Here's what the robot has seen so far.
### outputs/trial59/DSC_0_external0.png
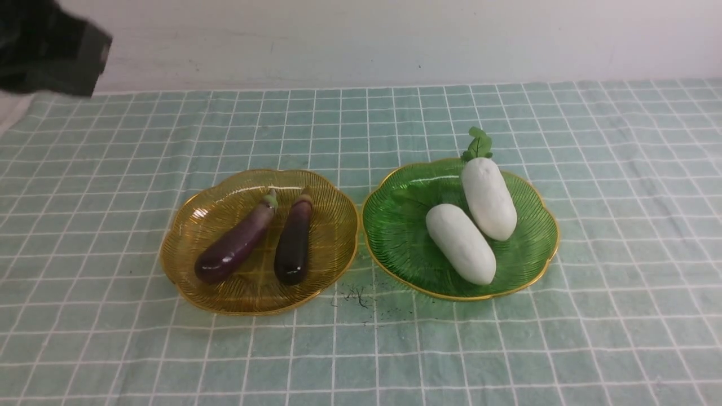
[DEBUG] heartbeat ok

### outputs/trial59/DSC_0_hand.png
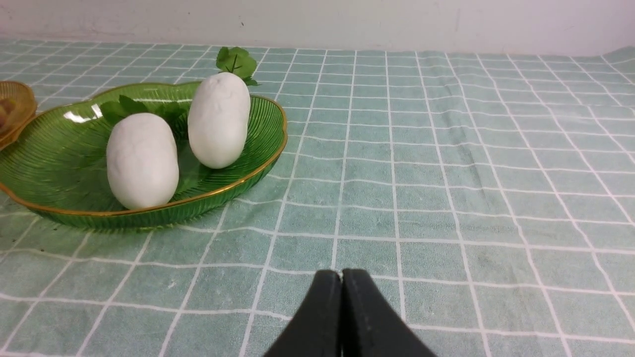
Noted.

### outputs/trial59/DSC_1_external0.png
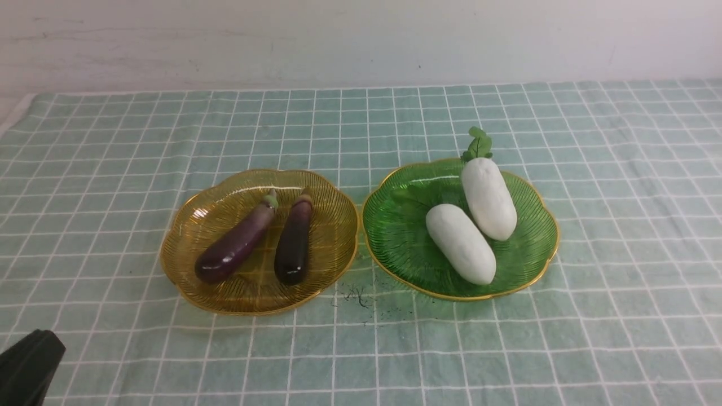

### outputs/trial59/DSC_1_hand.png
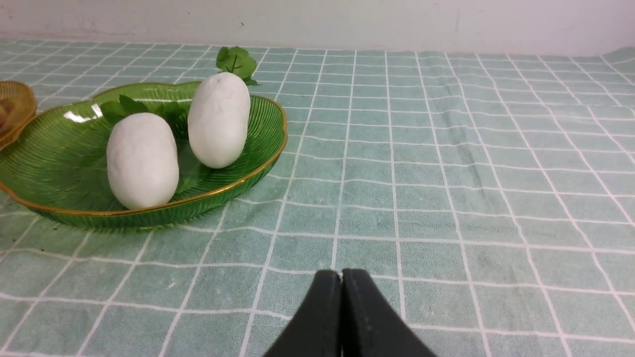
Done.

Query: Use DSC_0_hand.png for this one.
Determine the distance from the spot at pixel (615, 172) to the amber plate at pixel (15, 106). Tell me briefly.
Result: That's roughly 0.617 m.
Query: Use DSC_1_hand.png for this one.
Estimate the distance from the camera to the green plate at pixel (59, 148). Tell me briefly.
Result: About 0.438 m from the camera.
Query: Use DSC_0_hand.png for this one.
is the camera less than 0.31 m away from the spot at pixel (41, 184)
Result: No
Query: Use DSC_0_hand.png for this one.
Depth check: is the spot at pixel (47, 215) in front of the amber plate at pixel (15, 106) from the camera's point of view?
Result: Yes
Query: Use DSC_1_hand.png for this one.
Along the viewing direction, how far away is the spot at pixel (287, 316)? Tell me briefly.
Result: That's 0.291 m.
